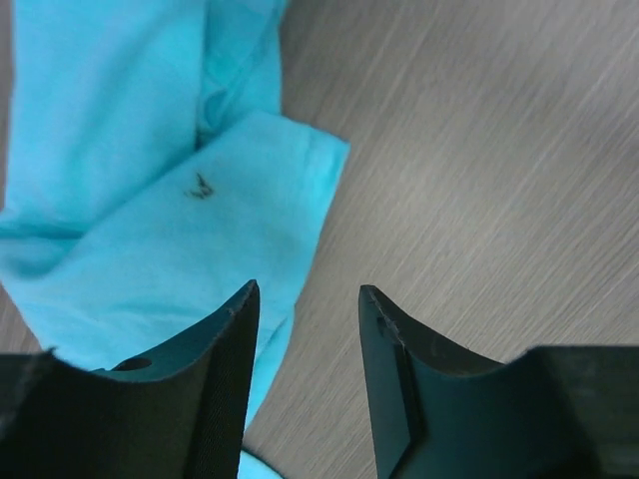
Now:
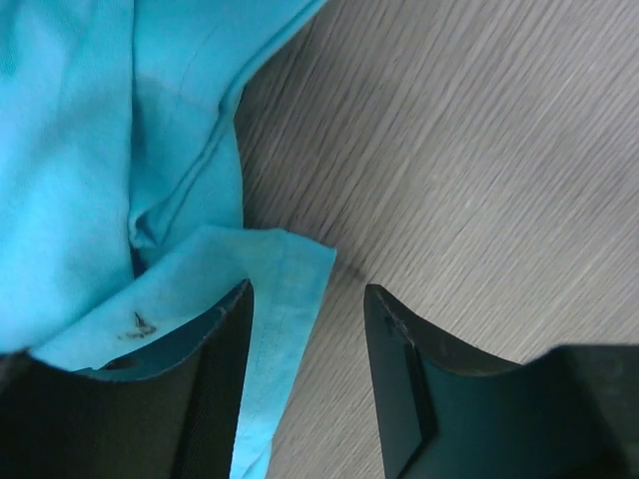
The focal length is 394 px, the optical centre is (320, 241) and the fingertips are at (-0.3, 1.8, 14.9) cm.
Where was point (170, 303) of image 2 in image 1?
[224, 170]
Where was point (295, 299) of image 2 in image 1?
[316, 184]
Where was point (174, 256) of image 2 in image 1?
[230, 133]
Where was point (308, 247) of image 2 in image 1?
[328, 141]
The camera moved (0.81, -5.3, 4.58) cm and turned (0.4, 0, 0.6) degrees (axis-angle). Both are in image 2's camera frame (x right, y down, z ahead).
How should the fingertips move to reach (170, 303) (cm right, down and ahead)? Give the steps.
Match in image 1: (224, 170)
Lens distortion: small
With the camera's turn undone = (224, 170) rotated by (-0.4, 0, -0.6) degrees = (223, 174)
Parallax in y = 174 - 303 = -129 px
Pixels from centre = 174 - 241 = -67 px
Depth = (focal length × move down - pixels from centre × move ahead) / parallax = (394 × (-5.3) - (-67) × 4.58) / (-129) = (-2088.2 - (-306.86)) / (-129) = -1781.34 / (-129) = 13.8 cm
Right of the camera = (x - centre x) × depth / focal length = (170 - 320) × 13.8 / 394 = -5.3 cm
Down from the camera = (y - centre y) × depth / focal length = (303 - 241) × 13.8 / 394 = 2.2 cm
From the fingertips = (right, down, depth) - fingertips = (-5.3, 2.2, 13.8) - (-0.3, 1.8, 14.9) = (-5.0, 0.4, -1.1) cm
Between the fingers? maybe
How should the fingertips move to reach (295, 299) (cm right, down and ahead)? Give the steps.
Match in image 1: (316, 184)
Lens distortion: small
With the camera's turn undone = (316, 184) rotated by (-0.4, 0, -0.6) degrees = (315, 187)
Parallax in y = 187 - 299 = -112 px
Pixels from centre = 187 - 241 = -54 px
Depth = (focal length × move down - pixels from centre × move ahead) / parallax = (394 × (-5.3) - (-54) × 4.58) / (-112) = (-2088.2 - (-247.32)) / (-112) = -1840.88 / (-112) = 16.4 cm
Right of the camera = (x - centre x) × depth / focal length = (295 - 320) × 16.4 / 394 = -1.0 cm
Down from the camera = (y - centre y) × depth / focal length = (299 - 241) × 16.4 / 394 = 2.4 cm
From the fingertips = (right, down, depth) - fingertips = (-1.0, 2.4, 16.4) - (-0.3, 1.8, 14.9) = (-0.7, 0.6, 1.5) cm
Between the fingers? maybe
